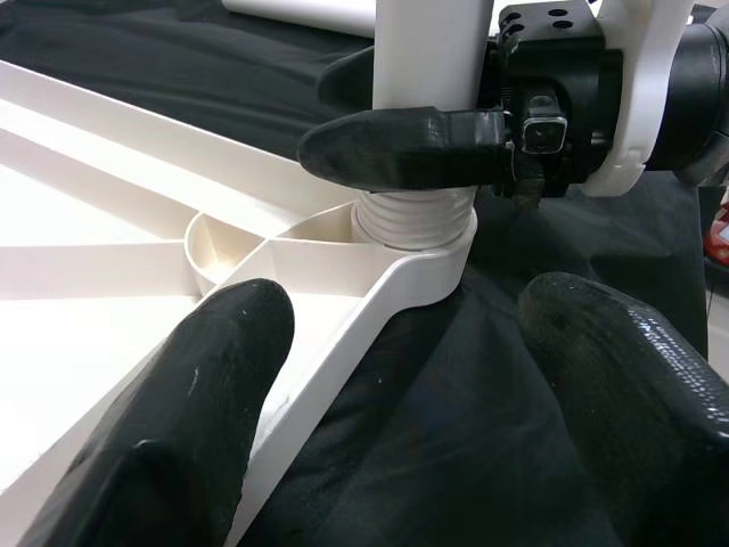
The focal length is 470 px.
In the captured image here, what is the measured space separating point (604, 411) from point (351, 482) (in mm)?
100

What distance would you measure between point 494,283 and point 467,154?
9.8cm

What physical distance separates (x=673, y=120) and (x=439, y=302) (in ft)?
0.35

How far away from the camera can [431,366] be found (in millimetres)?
181

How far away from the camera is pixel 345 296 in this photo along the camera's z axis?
187 millimetres

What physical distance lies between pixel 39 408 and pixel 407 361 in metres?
0.13

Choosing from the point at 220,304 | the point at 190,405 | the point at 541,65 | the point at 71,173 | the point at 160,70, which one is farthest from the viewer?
the point at 160,70

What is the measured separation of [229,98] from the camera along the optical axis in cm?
35.0

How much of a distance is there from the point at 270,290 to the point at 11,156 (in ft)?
0.79

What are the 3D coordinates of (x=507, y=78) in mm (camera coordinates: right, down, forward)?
(39, -56, 133)

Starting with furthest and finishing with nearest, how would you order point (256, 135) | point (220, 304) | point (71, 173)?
point (256, 135)
point (71, 173)
point (220, 304)

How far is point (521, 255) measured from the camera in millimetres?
231

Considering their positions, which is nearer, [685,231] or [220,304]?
[220,304]

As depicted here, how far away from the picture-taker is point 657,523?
0.06 meters

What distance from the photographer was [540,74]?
0.13 meters

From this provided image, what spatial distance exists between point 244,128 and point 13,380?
208 millimetres

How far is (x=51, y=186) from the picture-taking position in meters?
0.24

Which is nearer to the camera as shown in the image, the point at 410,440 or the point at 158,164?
the point at 410,440

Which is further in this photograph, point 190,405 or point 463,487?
point 463,487

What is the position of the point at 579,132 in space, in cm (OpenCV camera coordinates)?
(5.9, -3.9, 13.1)

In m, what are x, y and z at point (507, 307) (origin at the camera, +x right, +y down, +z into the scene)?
(0.060, 0.015, 0.205)

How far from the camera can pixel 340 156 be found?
146mm

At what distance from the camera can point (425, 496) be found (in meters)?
0.15
